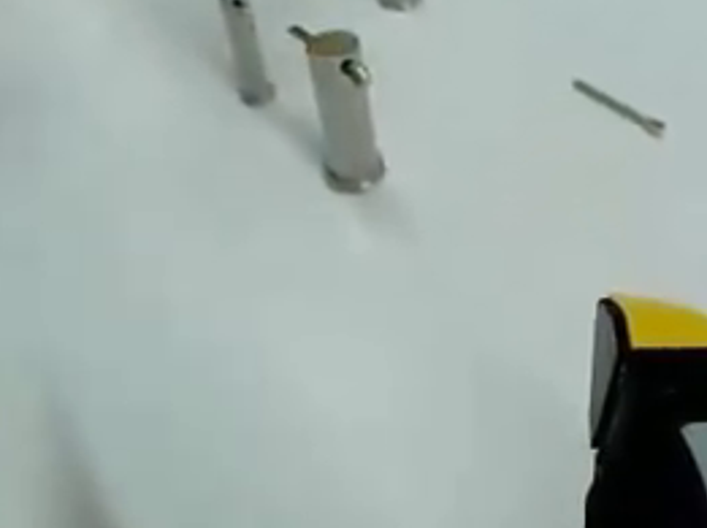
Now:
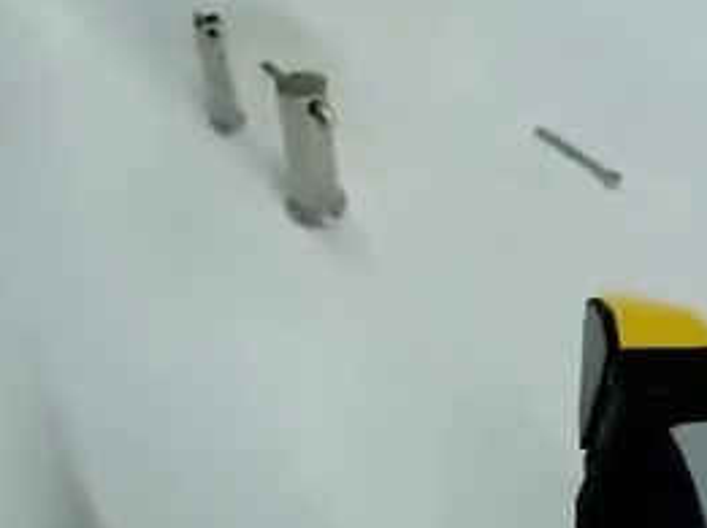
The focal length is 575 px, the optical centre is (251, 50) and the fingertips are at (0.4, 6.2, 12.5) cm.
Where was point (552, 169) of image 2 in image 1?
[590, 123]
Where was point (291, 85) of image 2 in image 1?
[321, 45]
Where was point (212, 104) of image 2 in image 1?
[241, 77]
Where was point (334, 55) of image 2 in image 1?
[365, 21]
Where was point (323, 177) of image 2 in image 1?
[360, 141]
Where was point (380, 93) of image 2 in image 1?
[414, 57]
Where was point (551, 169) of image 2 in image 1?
[589, 123]
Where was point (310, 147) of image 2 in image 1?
[344, 110]
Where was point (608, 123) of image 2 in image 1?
[643, 73]
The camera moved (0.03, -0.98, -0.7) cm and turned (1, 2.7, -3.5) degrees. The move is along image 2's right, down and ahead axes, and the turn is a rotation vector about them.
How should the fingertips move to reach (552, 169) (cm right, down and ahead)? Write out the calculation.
Same point in image 1: (590, 123)
Lens distortion: too large to triangulate
Depth by eye ≈ 23.4 cm
Right of the camera ≈ 13.8 cm
Down from the camera ≈ 5.5 cm
From the fingertips = (right, down, depth) - fingertips = (13.8, 5.5, 23.4) - (0.4, 6.2, 12.5) = (13.4, -0.7, 10.9) cm
Would the fingertips close on that exact spot? no
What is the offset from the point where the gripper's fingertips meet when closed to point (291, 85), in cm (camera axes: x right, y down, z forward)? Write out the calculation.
Same point in image 1: (321, 45)
Lens distortion: small
Corrected for the turn = (321, 45) rotated by (-1, -2.7, 3.5) degrees = (294, 58)
Disparity in y = 58 - 85 = -27 px
Pixels from centre = 58 - 50 = 8 px
Depth = (focal length × move down - pixels from centre × move ahead) / disparity = (575 × (-0.98) - 8 × (-0.7)) / (-27) = (-563.5 - (-5.6)) / (-27) = -557.9 / (-27) = 20.7 cm
Right of the camera = (x - centre x) × depth / focal length = (291 - 251) × 20.7 / 575 = 1.4 cm
Down from the camera = (y - centre y) × depth / focal length = (85 - 50) × 20.7 / 575 = 1.3 cm
From the fingertips = (right, down, depth) - fingertips = (1.4, 1.3, 20.7) - (0.4, 6.2, 12.5) = (1.0, -4.9, 8.2) cm
Would the fingertips close on that exact spot? no
